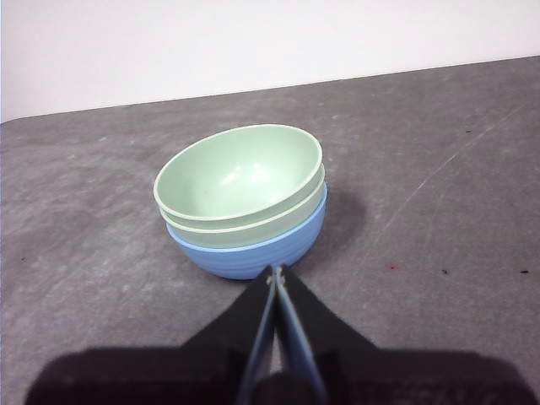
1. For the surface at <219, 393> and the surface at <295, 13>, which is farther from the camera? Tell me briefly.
It would be the surface at <295, 13>.
